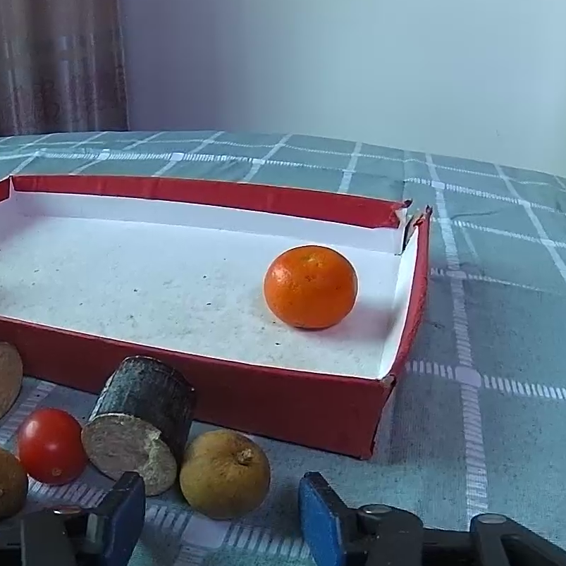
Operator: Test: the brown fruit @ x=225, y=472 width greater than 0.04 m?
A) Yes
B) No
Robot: B) No
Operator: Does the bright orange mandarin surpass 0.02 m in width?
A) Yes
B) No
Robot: A) Yes
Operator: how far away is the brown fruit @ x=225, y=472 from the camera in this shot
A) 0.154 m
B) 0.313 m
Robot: A) 0.154 m
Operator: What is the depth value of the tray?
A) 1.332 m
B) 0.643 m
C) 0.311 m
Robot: C) 0.311 m
